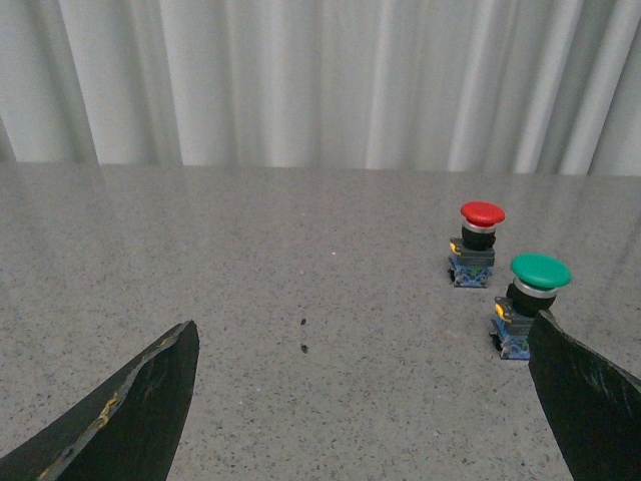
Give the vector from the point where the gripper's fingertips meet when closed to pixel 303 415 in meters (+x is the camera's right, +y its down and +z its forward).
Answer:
(-0.019, 0.088, 0.157)

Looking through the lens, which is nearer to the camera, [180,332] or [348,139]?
[180,332]

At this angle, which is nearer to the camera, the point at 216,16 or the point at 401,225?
the point at 401,225

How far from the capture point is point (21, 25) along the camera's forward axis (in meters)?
0.601

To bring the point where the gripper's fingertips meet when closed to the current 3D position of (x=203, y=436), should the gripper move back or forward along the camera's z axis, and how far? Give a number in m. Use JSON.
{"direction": "forward", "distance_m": 0.142}

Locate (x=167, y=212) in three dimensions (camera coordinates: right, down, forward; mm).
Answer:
(-197, -43, 516)

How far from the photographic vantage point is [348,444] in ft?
0.790

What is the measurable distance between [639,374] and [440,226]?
0.819 feet

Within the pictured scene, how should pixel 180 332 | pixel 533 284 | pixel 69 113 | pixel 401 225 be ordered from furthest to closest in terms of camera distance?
pixel 69 113 > pixel 401 225 > pixel 533 284 > pixel 180 332

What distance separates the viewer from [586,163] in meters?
0.677

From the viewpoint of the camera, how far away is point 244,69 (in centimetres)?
64.0

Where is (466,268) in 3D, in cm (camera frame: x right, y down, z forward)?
(13.7, 2.0, 37.4)

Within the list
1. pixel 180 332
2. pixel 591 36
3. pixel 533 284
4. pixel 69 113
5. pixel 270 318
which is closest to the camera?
pixel 180 332

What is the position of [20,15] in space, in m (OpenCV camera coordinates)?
(-0.450, -0.346, 0.597)

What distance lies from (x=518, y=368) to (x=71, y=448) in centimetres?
30.7

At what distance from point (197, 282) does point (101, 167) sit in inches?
15.76

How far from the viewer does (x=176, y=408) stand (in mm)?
87

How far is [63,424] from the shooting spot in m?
0.065

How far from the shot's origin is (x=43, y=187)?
58.4 cm

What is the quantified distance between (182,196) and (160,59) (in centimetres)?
24.3

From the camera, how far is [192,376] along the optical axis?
3.78 inches

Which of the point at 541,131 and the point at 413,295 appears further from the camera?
the point at 541,131

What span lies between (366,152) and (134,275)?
0.430m

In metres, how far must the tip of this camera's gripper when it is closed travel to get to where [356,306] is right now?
0.259

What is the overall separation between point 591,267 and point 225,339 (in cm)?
38.2

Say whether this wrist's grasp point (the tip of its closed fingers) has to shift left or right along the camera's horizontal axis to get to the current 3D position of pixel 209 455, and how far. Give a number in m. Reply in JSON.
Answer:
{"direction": "left", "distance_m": 0.074}

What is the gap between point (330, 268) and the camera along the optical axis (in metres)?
0.411
